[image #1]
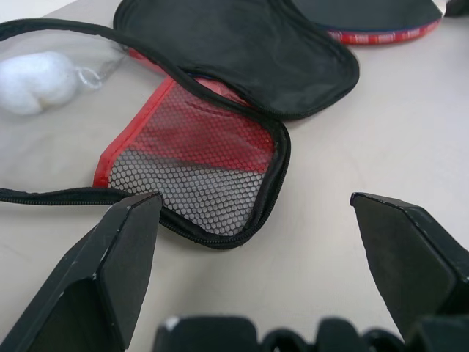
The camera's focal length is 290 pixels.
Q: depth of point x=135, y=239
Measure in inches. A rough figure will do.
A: Around 3 inches
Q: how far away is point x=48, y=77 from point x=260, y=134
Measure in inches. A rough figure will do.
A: Around 6 inches
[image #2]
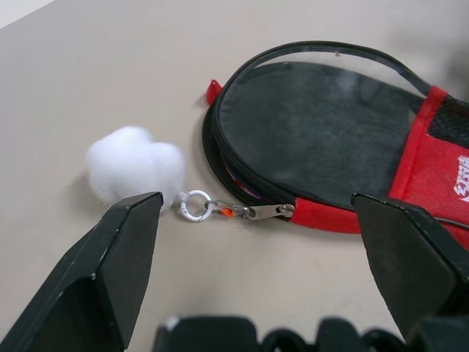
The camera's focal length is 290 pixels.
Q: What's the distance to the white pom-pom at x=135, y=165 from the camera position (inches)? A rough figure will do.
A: Around 6 inches
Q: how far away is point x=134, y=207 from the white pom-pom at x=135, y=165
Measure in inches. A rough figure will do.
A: Around 3 inches
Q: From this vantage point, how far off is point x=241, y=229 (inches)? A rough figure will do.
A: Around 7 inches
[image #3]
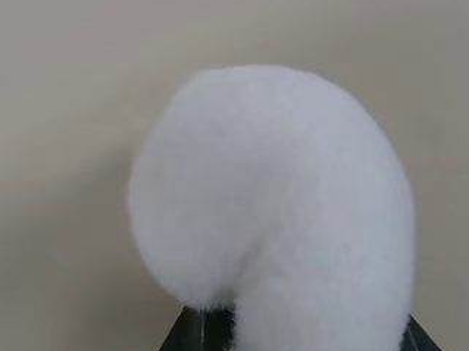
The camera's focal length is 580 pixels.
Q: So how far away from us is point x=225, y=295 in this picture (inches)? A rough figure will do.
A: Around 3 inches
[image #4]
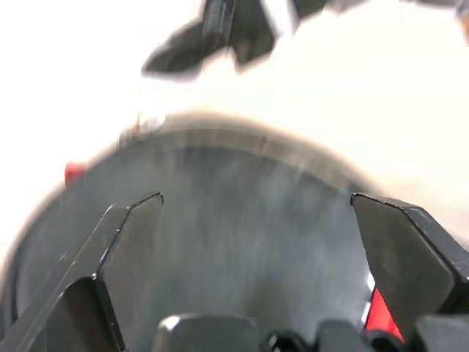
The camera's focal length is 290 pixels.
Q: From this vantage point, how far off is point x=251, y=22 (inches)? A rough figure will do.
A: Around 7 inches
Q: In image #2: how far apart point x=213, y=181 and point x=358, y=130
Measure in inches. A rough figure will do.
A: Around 4 inches
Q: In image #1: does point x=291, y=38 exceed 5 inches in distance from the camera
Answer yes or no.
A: Yes
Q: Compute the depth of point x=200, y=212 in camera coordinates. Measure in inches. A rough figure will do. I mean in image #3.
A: Around 3 inches
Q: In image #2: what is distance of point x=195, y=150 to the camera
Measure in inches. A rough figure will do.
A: Around 8 inches
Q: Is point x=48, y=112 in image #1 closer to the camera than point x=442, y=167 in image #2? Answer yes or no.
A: No
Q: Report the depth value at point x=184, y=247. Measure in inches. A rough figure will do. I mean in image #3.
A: Around 3 inches
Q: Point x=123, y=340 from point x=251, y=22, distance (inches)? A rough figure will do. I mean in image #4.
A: Around 7 inches
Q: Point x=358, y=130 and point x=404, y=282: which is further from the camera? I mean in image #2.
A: Point x=358, y=130
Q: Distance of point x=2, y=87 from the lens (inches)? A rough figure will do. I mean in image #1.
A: Around 8 inches
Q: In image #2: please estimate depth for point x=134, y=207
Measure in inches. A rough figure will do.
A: Around 3 inches
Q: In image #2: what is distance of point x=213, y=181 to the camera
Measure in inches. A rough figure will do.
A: Around 7 inches
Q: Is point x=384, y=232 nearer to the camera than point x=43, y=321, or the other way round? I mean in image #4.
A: Point x=43, y=321
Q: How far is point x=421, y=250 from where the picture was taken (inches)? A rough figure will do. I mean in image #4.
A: Around 3 inches
